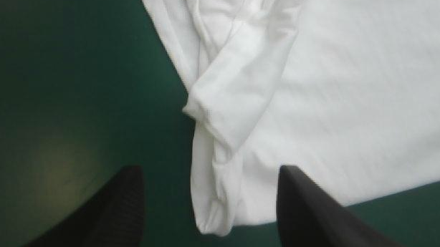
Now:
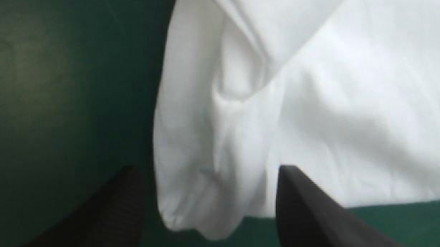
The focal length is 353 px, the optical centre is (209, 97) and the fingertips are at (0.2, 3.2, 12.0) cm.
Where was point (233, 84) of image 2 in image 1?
[219, 158]
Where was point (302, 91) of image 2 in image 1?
[253, 160]
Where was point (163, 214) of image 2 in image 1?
[199, 226]
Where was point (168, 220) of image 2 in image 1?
[201, 229]
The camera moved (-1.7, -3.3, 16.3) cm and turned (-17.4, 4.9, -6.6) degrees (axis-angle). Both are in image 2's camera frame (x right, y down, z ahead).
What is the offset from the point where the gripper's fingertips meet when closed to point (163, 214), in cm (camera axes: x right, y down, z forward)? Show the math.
Same point in image 1: (199, 226)
Lens distortion: small
With the camera's turn undone = (199, 226) rotated by (17.4, -4.9, 6.6) degrees = (162, 111)
Parallax in y = 111 - 214 = -103 px
Pixels from centre = 111 - 97 = 14 px
Depth = (focal length × move down - pixels from centre × move ahead) / parallax = (353 × (-3.3) - 14 × 16.3) / (-103) = (-1164.9 - 228.2) / (-103) = -1393.1 / (-103) = 13.5 cm
Right of the camera = (x - centre x) × depth / focal length = (163 - 209) × 13.5 / 353 = -1.8 cm
Down from the camera = (y - centre y) × depth / focal length = (214 - 97) × 13.5 / 353 = 4.5 cm
Offset = (right, down, depth) - fingertips = (-1.8, 4.5, 13.5) - (0.2, 3.2, 12.0) = (-2.0, 1.3, 1.5) cm
Between the fingers? maybe
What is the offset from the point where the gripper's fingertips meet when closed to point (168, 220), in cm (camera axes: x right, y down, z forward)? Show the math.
Same point in image 1: (201, 229)
Lens distortion: small
With the camera's turn undone = (201, 229) rotated by (17.4, -4.9, 6.6) degrees = (164, 113)
Parallax in y = 113 - 220 = -107 px
Pixels from centre = 113 - 97 = 16 px
Depth = (focal length × move down - pixels from centre × move ahead) / parallax = (353 × (-3.3) - 16 × 16.3) / (-107) = (-1164.9 - 260.8) / (-107) = -1425.7 / (-107) = 13.3 cm
Right of the camera = (x - centre x) × depth / focal length = (168 - 209) × 13.3 / 353 = -1.5 cm
Down from the camera = (y - centre y) × depth / focal length = (220 - 97) × 13.3 / 353 = 4.6 cm
Offset = (right, down, depth) - fingertips = (-1.5, 4.6, 13.3) - (0.2, 3.2, 12.0) = (-1.7, 1.4, 1.3) cm
Between the fingers? maybe
